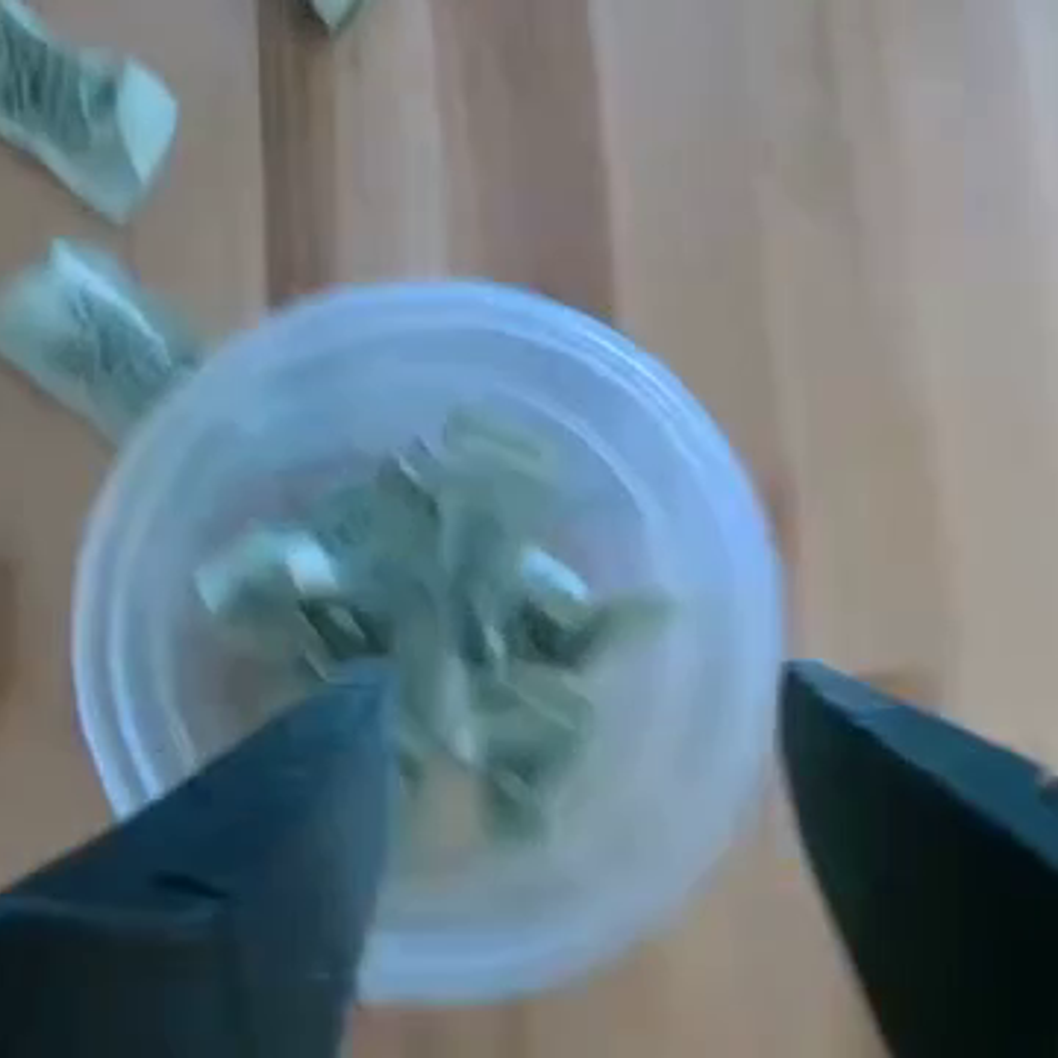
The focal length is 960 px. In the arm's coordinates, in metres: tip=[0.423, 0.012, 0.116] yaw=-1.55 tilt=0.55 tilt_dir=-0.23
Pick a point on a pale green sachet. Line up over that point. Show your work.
Pale green sachet: pixel (77, 327)
Going straight down, the gripper lands at: (522, 699)
Gap right in the picture ≈ -0.094 m
Gap up in the picture ≈ 0.083 m
Picture right, in the arm's axes = (cos(yaw), sin(yaw)) = (cos(-1.55), sin(-1.55)) = (0.021, -1.000)
Picture up, in the arm's axes = (-sin(yaw), cos(yaw)) = (1.000, 0.021)
Move = gap right · picture right + gap up · picture up = -0.094 · (0.021, -1.000) + 0.083 · (1.000, 0.021) = (0.081, 0.096) m
New position = tip + move = (0.423, 0.012) + (0.081, 0.096) = (0.504, 0.108) m
Distance to move = √(0.081² + 0.096²) = 0.126 m
Lined up before moving (within 0.02 m)? 0.126 ≥ 0.02, so no
